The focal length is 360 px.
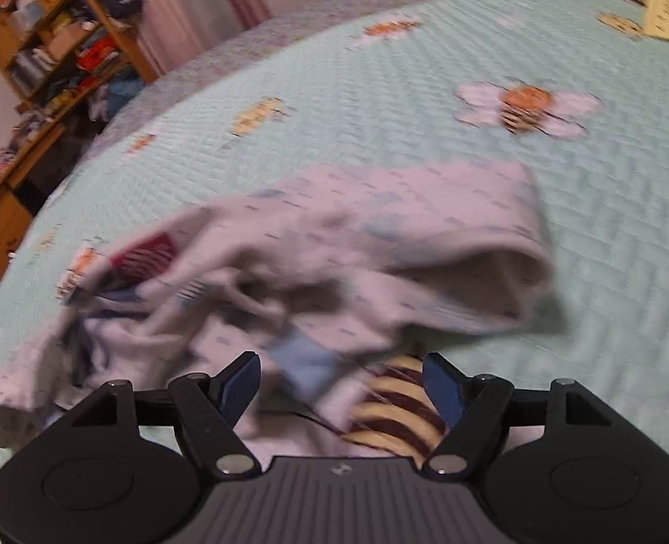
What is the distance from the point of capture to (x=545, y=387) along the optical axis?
0.529ft

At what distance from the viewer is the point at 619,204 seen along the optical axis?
21.7 cm

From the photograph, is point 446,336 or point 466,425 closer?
point 466,425

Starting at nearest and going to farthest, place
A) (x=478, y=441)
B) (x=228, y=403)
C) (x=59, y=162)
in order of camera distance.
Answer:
(x=478, y=441), (x=228, y=403), (x=59, y=162)

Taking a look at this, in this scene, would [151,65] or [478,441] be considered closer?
[478,441]

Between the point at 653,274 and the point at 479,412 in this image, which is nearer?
the point at 479,412

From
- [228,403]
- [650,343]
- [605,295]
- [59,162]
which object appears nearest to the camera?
[228,403]

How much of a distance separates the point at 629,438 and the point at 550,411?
0.022 metres

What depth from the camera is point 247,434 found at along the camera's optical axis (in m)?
0.176

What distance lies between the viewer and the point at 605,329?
0.164m

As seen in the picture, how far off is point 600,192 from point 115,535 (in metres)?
0.335

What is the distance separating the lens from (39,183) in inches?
54.09

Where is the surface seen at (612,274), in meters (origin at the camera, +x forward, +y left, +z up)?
(0.184, -0.179, -0.001)

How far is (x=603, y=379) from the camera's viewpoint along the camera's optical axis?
0.481ft

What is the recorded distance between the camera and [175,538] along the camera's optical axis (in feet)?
0.123

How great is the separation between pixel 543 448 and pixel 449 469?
0.019m

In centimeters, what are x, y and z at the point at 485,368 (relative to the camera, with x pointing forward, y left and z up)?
(18.5, -8.4, -5.4)

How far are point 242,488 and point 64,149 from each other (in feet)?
7.577

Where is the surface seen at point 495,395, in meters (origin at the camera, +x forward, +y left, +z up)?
(0.081, -0.040, -0.031)

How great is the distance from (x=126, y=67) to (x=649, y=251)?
255.3 cm

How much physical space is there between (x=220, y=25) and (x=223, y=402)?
8.105ft

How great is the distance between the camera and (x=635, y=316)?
0.519ft

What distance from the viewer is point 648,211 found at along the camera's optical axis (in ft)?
0.651
